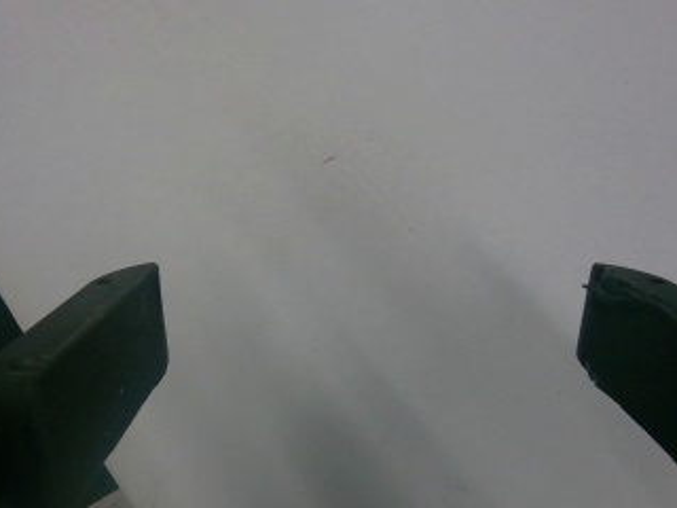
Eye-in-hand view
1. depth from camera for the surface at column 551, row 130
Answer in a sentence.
The depth is 0.196 meters.
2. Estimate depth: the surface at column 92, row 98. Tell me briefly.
Maybe 0.189 meters.
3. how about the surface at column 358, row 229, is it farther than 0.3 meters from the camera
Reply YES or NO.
NO
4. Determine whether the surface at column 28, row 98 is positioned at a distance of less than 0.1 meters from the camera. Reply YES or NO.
NO
